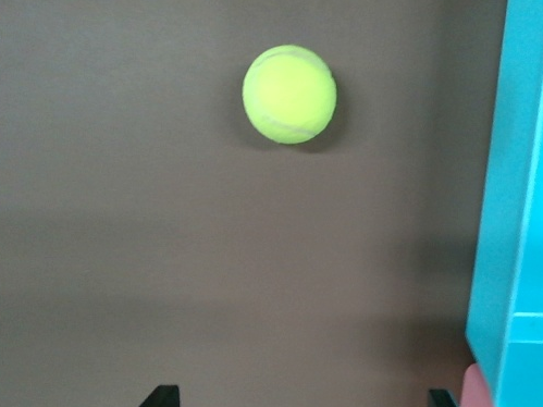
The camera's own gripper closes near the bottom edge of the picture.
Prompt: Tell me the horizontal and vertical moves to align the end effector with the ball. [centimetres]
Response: 1.8 to the left / 14.7 up

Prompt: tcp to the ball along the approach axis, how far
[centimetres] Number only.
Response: 14.3

